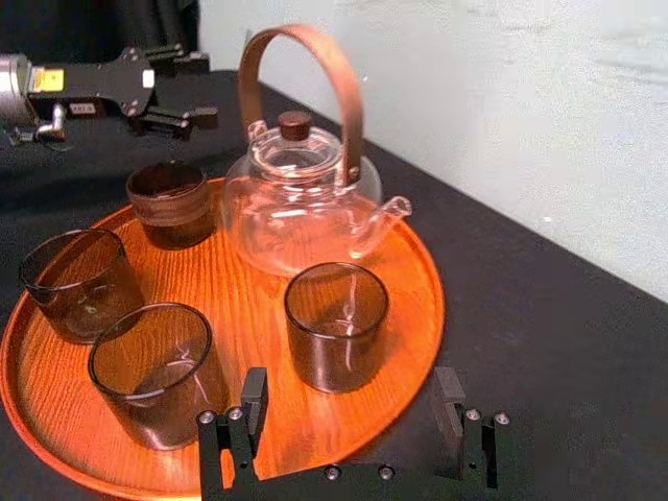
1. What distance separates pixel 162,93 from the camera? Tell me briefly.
74.0 centimetres or so.
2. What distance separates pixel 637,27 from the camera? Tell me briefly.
28.9 centimetres or so.
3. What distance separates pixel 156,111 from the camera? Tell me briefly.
35.6 centimetres or so.
